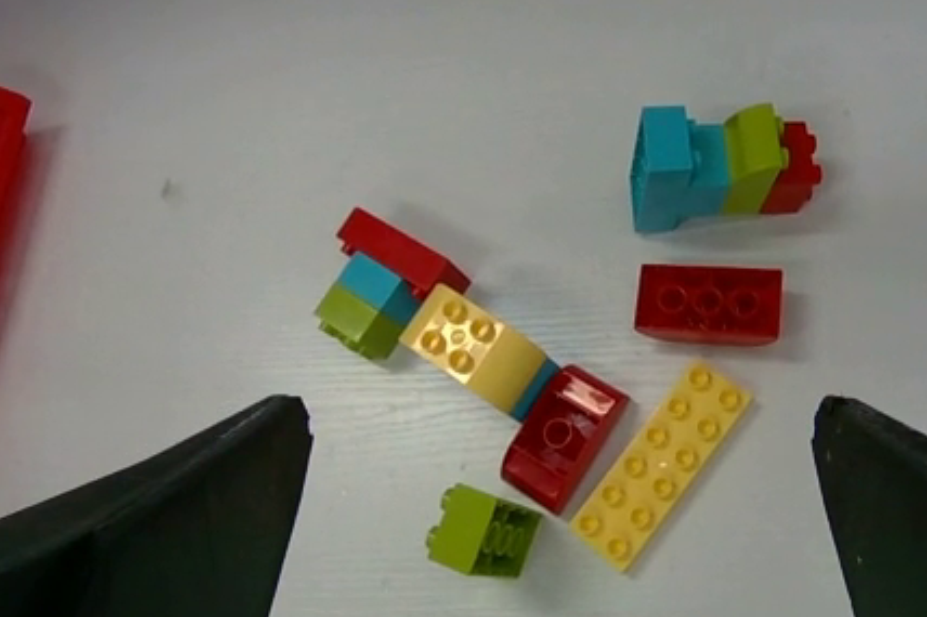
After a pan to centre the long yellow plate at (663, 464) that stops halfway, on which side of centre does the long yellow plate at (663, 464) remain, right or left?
Right.
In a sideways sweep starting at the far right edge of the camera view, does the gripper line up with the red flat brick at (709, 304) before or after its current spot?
Before.
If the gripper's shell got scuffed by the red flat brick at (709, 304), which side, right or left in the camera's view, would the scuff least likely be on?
Left.
